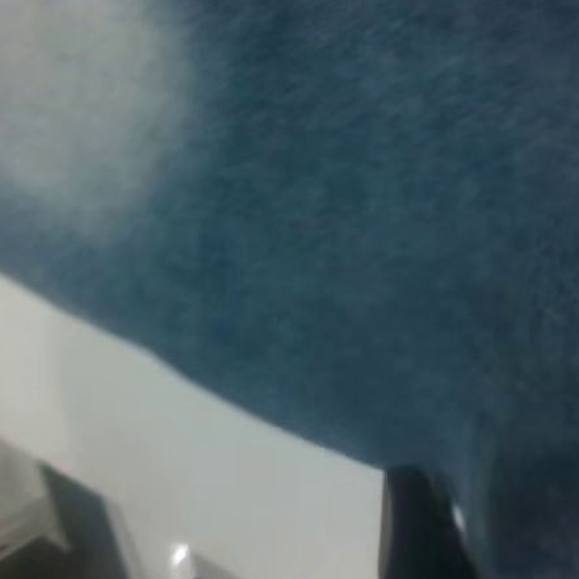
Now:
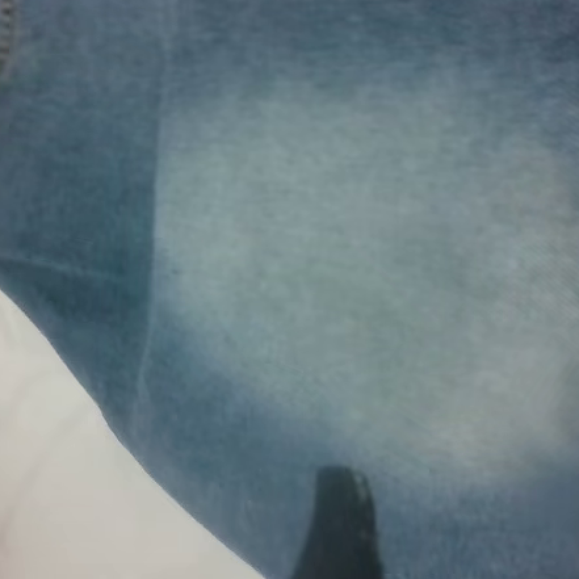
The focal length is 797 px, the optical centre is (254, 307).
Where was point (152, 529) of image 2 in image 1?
out of view
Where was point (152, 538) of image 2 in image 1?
out of view
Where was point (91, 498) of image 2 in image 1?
out of view
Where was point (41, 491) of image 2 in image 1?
out of view
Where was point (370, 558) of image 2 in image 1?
on the gripper
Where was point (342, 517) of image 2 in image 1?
on the gripper
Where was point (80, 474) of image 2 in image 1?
out of view
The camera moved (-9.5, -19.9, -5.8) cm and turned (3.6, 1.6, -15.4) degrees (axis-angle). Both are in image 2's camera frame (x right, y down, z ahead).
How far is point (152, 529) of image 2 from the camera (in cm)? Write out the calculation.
Match in image 1: out of view, so can't triangulate
Depth ≈ 34.7 cm
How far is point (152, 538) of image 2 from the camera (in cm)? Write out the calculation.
Match in image 1: out of view, so can't triangulate
Depth ≈ 34.8 cm
